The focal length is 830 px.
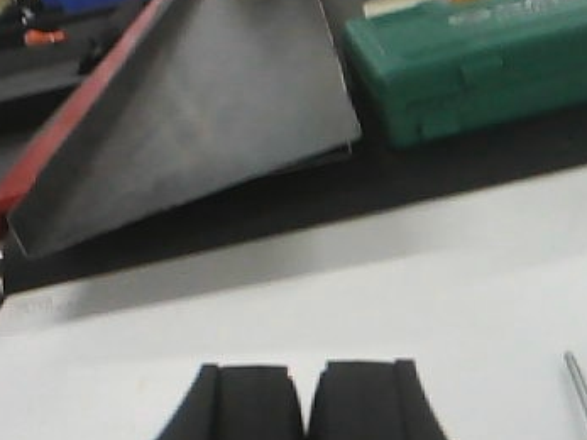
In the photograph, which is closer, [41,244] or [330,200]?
[41,244]

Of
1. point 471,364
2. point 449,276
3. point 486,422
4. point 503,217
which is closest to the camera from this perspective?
point 486,422

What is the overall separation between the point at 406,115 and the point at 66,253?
34.7cm

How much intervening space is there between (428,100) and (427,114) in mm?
12

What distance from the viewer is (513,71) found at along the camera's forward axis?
2.442 ft

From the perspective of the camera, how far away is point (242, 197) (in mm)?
786

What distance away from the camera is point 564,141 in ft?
2.461

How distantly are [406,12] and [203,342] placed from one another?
0.488 metres

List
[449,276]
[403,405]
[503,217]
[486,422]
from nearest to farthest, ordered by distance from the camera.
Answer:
[403,405], [486,422], [449,276], [503,217]

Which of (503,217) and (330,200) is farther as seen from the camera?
(330,200)

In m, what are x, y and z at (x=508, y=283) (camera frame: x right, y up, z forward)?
(0.152, -0.045, 0.588)

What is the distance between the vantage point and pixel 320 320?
60.0cm

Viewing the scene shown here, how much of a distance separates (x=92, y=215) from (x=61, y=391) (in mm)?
192

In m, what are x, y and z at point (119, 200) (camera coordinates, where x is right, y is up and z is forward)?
(-0.156, 0.018, 0.755)

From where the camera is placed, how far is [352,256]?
0.680m

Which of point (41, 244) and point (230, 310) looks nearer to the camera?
point (230, 310)

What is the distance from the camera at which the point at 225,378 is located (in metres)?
0.110

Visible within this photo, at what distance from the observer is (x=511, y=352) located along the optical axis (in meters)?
0.513

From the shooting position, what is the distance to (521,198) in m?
0.706

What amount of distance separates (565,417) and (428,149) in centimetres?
36.3

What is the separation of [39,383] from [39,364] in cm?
2.7

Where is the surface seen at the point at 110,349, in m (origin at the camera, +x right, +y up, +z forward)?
(-0.137, -0.097, 0.634)

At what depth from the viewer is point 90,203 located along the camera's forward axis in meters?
0.774
